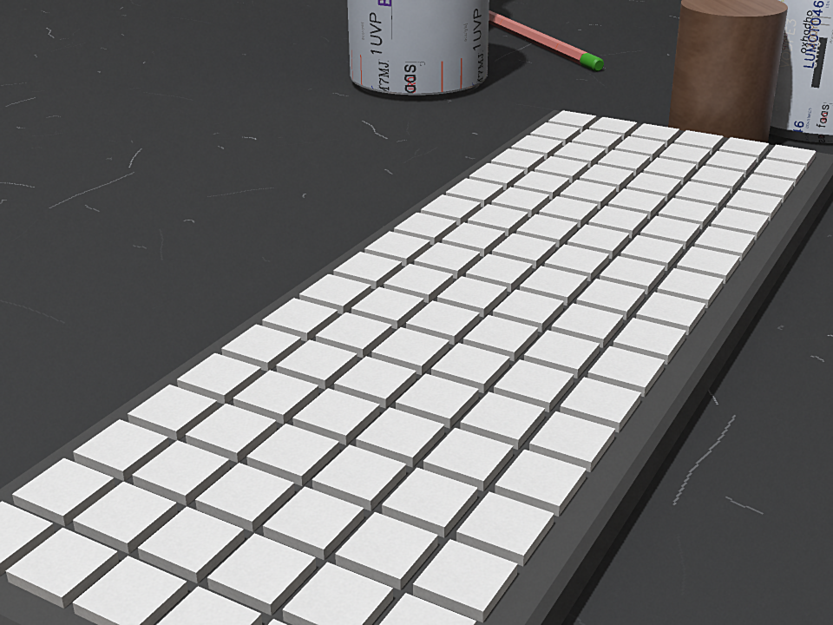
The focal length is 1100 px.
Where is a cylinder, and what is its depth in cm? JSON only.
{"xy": [727, 67], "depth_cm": 46.6}
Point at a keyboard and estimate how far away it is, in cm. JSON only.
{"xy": [429, 400], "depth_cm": 28.5}
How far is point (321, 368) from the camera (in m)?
0.300
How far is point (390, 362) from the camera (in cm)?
30.6
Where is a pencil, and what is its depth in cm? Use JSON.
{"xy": [547, 42], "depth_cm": 64.6}
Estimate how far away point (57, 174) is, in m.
0.477
